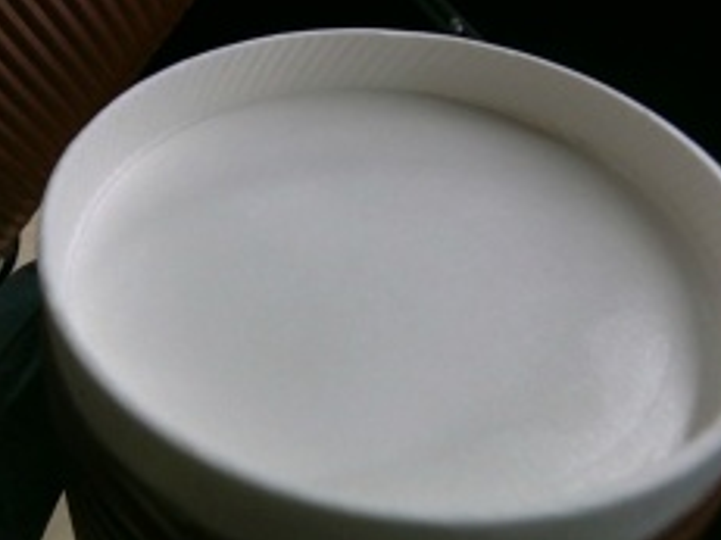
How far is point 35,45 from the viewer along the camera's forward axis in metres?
0.124

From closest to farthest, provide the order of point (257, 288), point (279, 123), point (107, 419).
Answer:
point (107, 419) → point (257, 288) → point (279, 123)

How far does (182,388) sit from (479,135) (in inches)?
2.44

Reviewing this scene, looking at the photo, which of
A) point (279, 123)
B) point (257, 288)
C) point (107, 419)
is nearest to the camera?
point (107, 419)

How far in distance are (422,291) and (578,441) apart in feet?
0.077

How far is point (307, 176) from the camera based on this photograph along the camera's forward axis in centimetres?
9.2

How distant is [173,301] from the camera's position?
0.250 feet

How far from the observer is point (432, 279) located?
0.084 metres

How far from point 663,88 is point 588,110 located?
1130mm

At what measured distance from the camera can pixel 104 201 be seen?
0.082 metres

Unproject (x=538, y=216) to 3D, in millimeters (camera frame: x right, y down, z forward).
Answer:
(23, -7, 94)

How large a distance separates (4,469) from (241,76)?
63mm

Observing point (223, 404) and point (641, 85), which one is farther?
point (641, 85)

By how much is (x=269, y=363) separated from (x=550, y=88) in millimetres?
62

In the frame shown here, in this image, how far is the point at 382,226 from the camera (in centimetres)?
8.9

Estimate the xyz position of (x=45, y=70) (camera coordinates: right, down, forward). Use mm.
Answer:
(-63, -40, 128)

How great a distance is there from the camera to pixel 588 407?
0.074 meters

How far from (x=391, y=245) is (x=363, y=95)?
3.6cm

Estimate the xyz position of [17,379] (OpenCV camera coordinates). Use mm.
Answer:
(-37, 12, 69)

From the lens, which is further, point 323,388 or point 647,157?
point 647,157

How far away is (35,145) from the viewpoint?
13.7cm

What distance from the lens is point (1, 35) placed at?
0.120 m

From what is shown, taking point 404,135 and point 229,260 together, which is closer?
point 229,260
